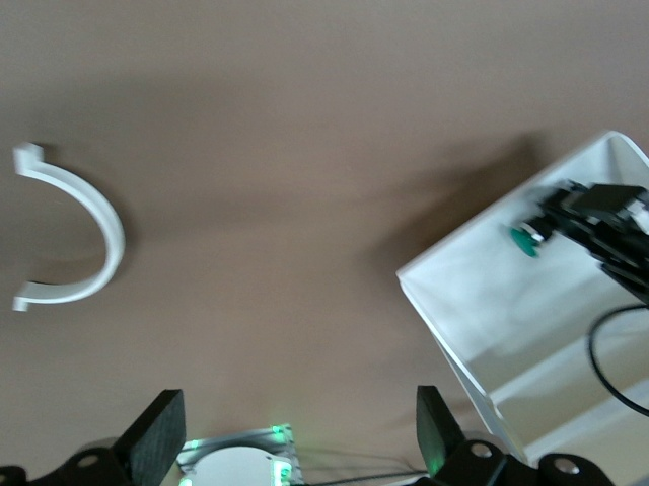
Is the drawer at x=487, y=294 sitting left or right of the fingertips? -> right
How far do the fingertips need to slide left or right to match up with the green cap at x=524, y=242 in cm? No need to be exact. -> right: 22
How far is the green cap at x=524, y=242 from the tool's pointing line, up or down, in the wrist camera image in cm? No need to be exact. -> up: 4
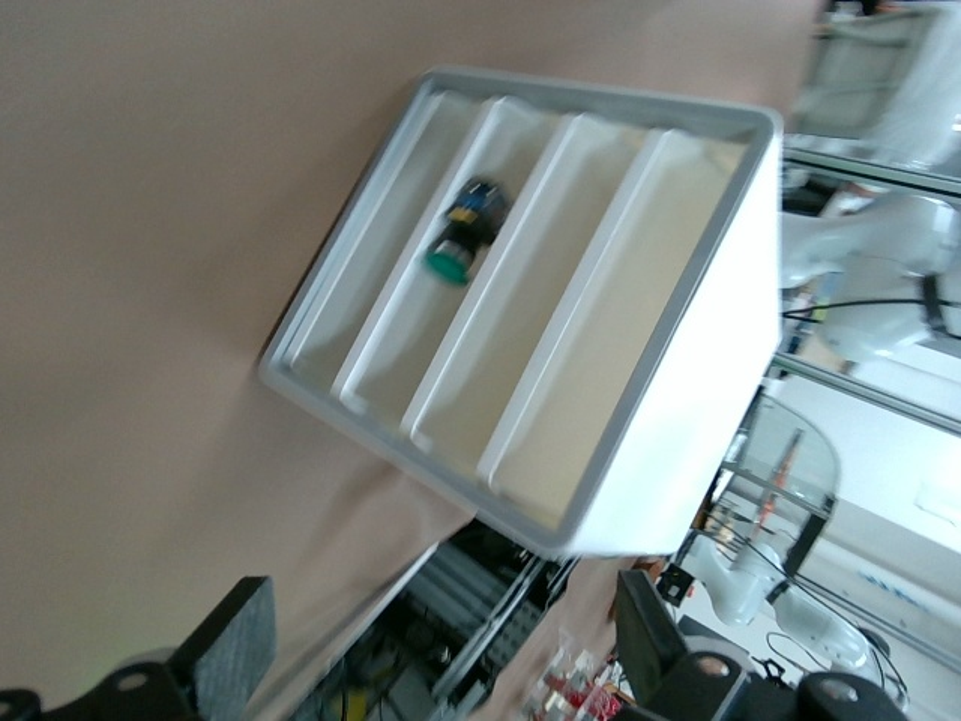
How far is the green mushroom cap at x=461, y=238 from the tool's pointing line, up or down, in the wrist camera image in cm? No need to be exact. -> up: 13
